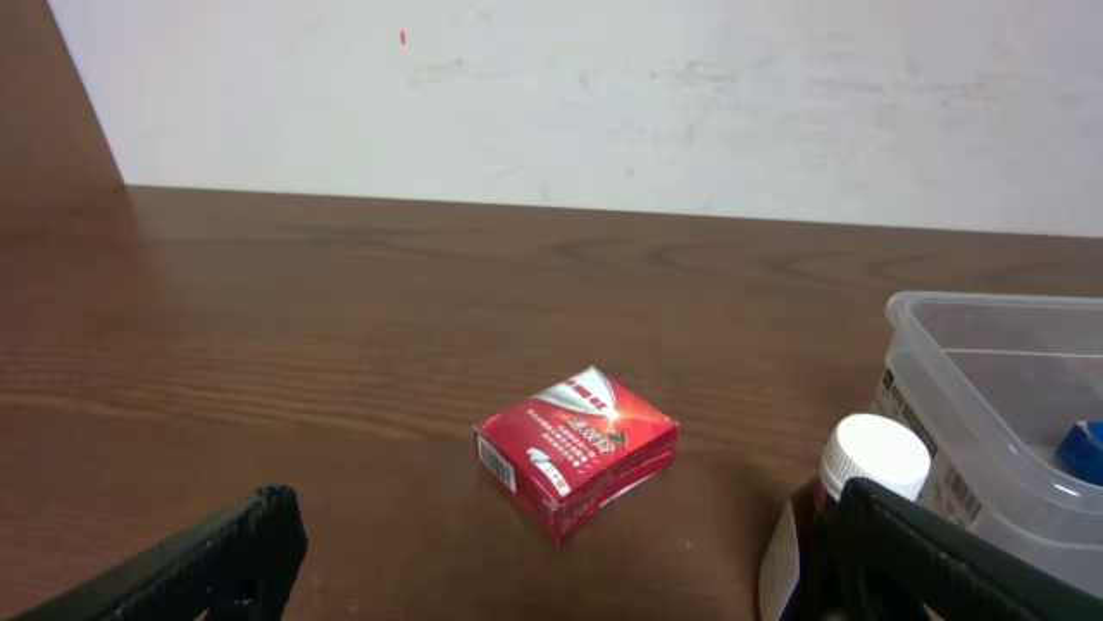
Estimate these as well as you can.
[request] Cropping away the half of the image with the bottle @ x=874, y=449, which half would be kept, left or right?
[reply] left
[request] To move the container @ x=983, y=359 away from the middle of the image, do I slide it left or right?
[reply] right
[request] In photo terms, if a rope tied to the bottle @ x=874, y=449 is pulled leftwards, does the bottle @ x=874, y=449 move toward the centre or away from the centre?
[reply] toward the centre
